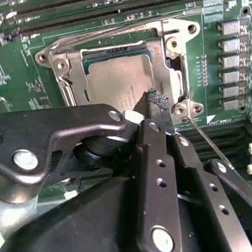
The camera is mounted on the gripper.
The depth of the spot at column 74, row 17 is 6 inches.
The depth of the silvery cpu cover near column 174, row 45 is 6 inches.
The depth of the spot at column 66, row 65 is 6 inches.
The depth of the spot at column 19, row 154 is 3 inches.
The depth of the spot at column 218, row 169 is 5 inches.
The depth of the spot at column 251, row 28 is 6 inches.
